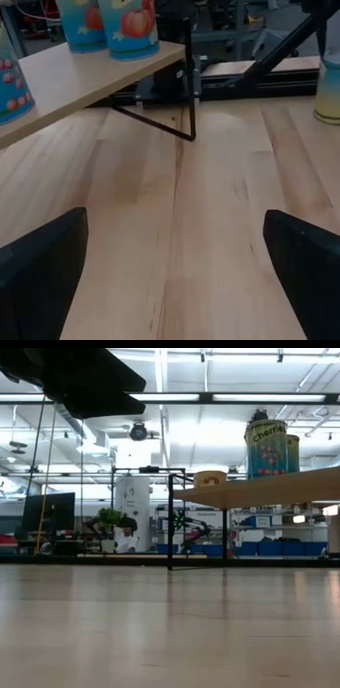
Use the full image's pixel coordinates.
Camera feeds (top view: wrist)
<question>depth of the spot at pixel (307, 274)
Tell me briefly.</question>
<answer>Estimated at 85mm.</answer>
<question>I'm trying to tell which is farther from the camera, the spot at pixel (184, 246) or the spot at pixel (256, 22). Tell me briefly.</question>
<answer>The spot at pixel (256, 22), I'd say.</answer>
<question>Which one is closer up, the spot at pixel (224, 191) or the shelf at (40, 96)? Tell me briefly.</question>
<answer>The shelf at (40, 96), I think.</answer>
